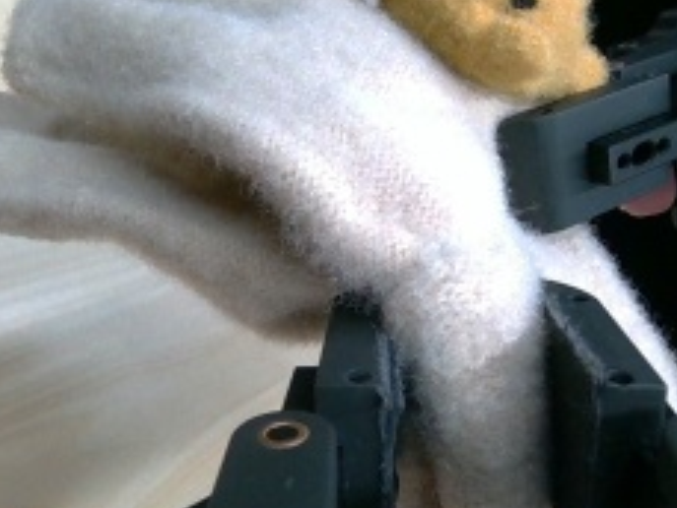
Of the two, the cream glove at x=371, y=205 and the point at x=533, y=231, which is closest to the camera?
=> the cream glove at x=371, y=205
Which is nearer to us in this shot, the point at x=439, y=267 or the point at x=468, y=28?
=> the point at x=439, y=267
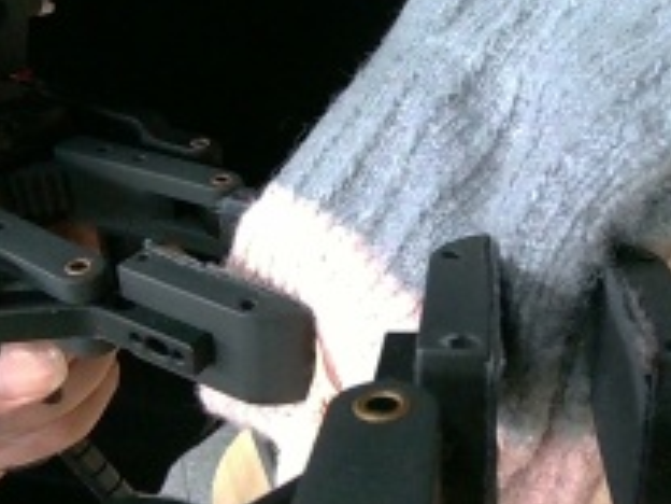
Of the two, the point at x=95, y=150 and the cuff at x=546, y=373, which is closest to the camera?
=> the cuff at x=546, y=373
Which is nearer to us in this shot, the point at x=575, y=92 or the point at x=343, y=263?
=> the point at x=575, y=92
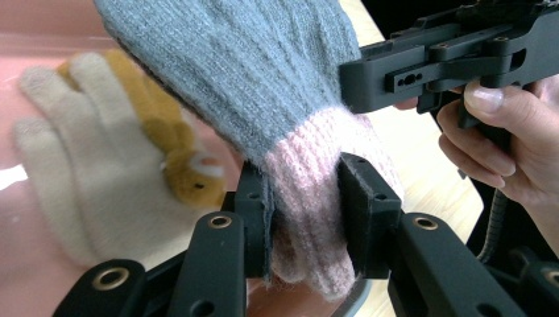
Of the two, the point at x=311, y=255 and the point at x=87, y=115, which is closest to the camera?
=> the point at x=311, y=255
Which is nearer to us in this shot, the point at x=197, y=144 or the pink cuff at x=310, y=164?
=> the pink cuff at x=310, y=164
